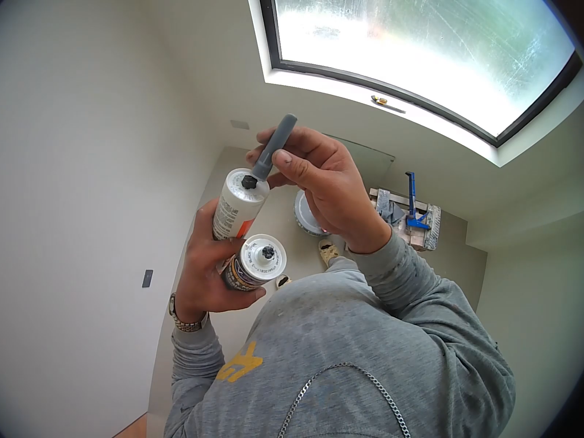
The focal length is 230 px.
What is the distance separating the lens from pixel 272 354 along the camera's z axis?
9.44 inches

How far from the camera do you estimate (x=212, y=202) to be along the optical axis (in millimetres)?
269

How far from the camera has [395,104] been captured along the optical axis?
0.849m

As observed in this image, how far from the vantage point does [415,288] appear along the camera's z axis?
294 mm

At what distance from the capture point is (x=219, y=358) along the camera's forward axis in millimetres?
342

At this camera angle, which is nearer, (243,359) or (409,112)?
(243,359)

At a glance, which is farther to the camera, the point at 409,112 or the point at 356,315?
the point at 409,112

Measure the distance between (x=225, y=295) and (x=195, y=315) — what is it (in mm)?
80

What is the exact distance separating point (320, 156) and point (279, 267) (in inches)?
4.74

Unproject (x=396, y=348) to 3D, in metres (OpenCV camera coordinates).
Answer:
(0.111, 0.133, 0.186)

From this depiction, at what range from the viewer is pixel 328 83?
0.915 m

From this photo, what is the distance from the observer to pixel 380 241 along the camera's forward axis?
255 mm

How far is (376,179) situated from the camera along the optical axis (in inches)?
54.52

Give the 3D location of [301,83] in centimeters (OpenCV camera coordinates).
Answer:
(5.8, -63.1, 91.5)

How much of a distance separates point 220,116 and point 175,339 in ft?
4.034

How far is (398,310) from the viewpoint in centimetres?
32.5

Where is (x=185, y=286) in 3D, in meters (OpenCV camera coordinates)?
(-0.138, 0.089, 0.261)

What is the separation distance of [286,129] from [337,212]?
92 mm

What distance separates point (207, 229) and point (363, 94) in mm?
946

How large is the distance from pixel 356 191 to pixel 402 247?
12.6 centimetres
